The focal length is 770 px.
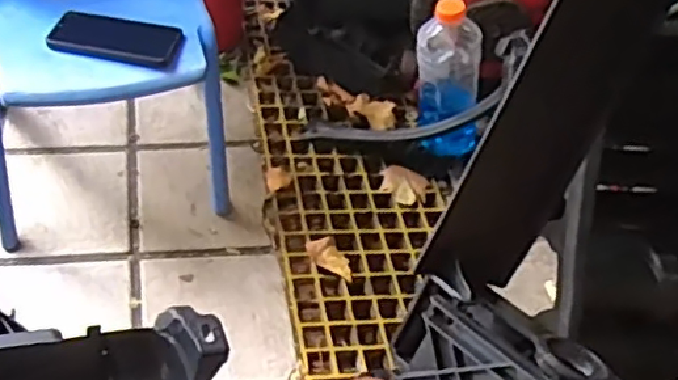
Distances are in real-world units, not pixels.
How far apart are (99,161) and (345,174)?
398 mm

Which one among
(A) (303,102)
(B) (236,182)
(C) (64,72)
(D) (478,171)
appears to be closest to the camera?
(D) (478,171)

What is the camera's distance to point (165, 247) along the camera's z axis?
3.597 feet

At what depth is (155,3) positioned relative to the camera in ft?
3.384

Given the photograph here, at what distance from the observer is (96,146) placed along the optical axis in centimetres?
121.3

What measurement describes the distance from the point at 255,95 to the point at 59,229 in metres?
0.425

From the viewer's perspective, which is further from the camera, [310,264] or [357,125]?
[357,125]

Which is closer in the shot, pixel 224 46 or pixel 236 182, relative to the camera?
pixel 236 182

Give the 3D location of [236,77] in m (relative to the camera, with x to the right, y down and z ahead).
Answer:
(-0.181, -0.198, 1.343)

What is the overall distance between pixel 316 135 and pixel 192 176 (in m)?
0.217

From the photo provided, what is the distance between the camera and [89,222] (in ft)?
3.629

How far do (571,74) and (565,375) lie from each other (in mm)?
111

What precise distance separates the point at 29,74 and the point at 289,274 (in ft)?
1.505

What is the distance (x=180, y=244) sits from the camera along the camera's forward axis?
1.107 metres

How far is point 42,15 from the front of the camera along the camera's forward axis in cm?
96.8

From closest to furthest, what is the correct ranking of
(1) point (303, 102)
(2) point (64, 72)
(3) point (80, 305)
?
(2) point (64, 72), (3) point (80, 305), (1) point (303, 102)

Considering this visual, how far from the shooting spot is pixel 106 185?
45.48 inches

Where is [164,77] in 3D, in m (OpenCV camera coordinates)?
(-0.217, -0.139, 0.934)

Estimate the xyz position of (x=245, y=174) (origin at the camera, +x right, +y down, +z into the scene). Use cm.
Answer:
(-14.8, -2.4, 121.1)

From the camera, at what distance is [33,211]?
110.3cm

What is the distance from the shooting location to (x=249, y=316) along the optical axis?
105.2 cm

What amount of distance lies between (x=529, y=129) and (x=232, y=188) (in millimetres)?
917

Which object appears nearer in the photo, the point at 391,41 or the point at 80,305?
the point at 80,305
